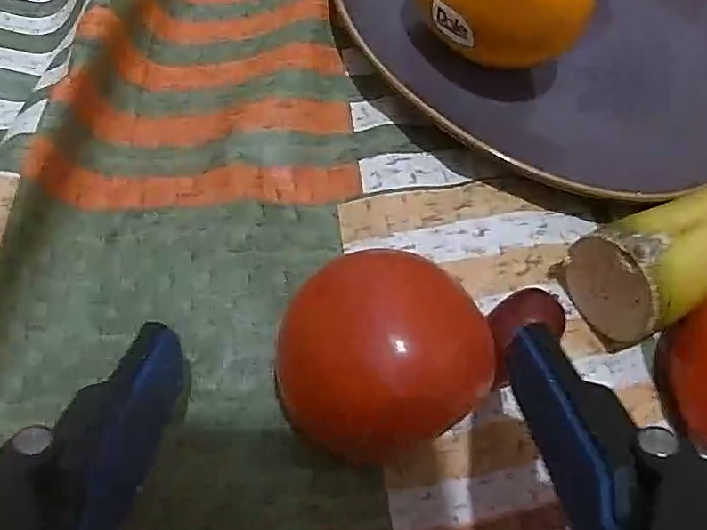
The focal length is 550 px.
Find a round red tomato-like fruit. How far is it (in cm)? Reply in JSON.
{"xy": [383, 343], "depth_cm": 10.0}
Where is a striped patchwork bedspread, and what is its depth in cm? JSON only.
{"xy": [96, 110], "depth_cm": 15.8}
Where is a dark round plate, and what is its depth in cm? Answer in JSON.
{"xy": [646, 110], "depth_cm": 19.1}
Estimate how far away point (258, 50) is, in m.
0.195
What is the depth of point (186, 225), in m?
0.153
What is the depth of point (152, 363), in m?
0.093
